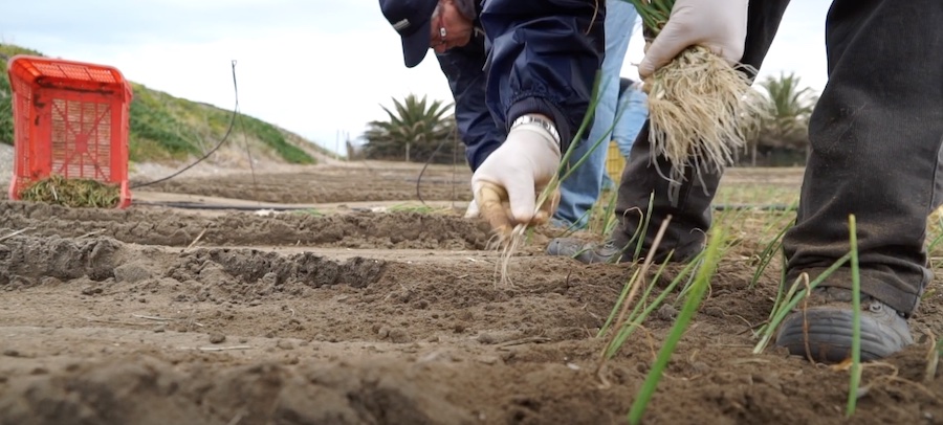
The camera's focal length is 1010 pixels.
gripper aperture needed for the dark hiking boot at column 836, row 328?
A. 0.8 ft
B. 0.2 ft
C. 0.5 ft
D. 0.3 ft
D.
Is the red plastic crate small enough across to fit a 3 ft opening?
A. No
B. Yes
B.
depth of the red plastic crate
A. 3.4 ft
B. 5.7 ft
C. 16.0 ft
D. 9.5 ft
D.
